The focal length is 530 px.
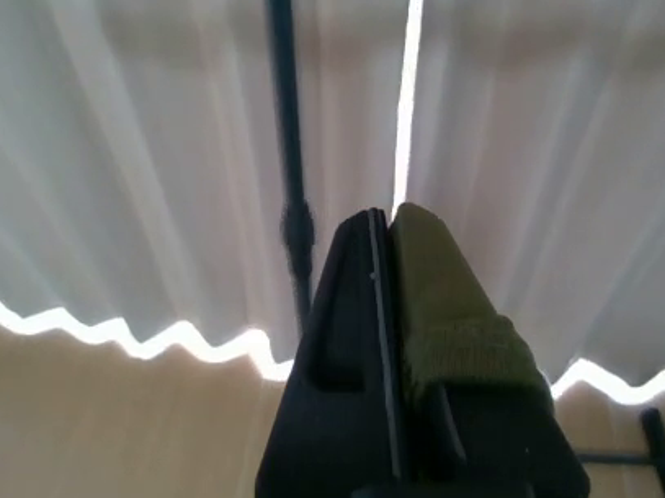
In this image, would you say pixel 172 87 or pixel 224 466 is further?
pixel 224 466

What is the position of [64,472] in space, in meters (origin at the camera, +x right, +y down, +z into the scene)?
(-0.597, 0.499, 1.208)

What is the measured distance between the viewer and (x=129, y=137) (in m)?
0.83

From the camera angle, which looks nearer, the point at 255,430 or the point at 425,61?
the point at 425,61

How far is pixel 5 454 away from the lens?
1240mm

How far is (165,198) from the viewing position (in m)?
0.93

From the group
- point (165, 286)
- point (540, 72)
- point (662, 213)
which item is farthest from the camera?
point (165, 286)

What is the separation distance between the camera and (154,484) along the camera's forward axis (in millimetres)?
1182

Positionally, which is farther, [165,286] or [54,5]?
[165,286]

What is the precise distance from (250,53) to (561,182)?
471mm

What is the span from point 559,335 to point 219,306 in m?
0.72

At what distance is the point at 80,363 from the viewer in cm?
137.6

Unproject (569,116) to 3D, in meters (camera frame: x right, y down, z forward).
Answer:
(0.304, -0.170, 0.684)

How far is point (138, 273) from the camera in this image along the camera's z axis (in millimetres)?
1152

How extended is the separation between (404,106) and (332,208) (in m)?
0.26

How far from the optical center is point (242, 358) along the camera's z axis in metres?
1.37

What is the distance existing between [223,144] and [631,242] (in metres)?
0.66

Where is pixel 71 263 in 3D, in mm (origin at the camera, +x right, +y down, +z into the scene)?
(-552, 31, 1149)

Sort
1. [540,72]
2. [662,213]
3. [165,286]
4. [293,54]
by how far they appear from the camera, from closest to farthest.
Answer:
[293,54]
[540,72]
[662,213]
[165,286]

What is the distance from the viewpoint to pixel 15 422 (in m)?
1.29

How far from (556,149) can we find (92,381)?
118.3 cm

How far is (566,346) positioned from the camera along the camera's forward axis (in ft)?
3.56

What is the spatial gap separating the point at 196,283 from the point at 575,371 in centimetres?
85.7
